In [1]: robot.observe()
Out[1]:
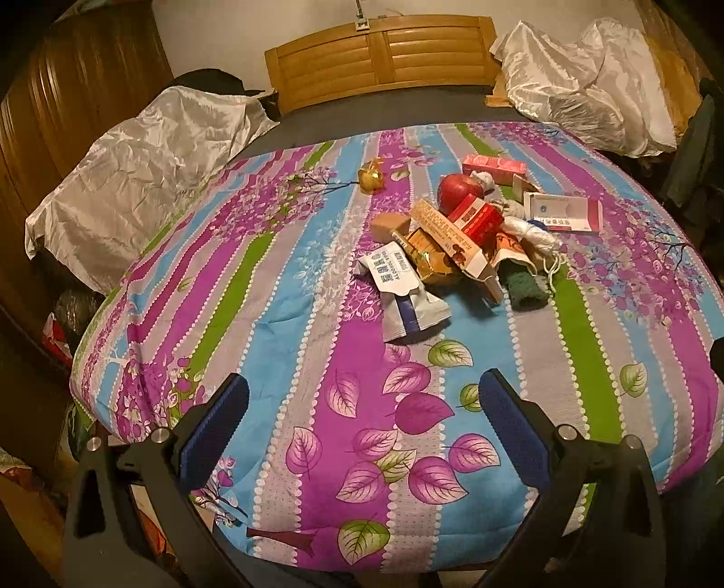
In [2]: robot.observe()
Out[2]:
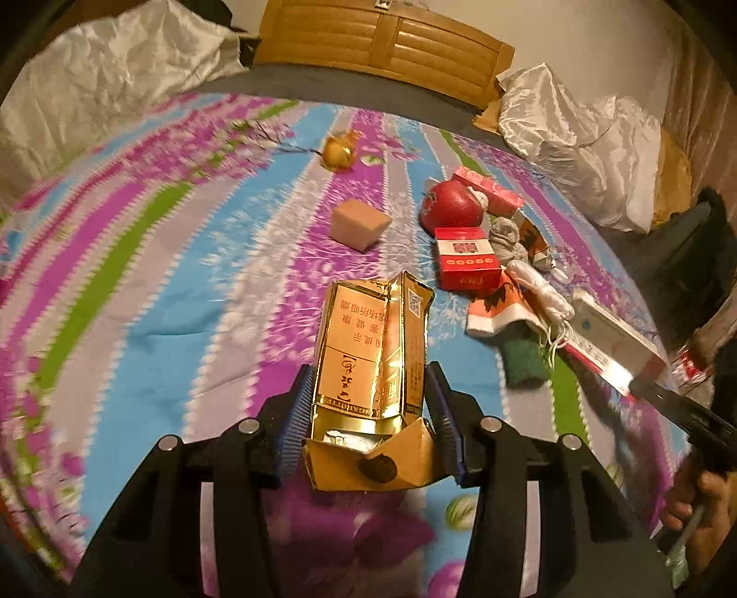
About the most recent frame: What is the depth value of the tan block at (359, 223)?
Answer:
24.8 cm.
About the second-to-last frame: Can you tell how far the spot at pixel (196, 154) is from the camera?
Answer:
114.4 cm.
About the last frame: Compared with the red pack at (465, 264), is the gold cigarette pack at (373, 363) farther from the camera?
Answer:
No.
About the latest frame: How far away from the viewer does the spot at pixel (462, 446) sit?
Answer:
6.4 cm.
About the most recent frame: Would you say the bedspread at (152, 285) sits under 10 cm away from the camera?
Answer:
No.
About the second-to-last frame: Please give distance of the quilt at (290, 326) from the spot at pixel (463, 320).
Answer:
20.1 cm.
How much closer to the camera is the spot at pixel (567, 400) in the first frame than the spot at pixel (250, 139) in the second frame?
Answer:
20.5 cm.
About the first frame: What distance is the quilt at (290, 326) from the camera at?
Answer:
32.7 cm.
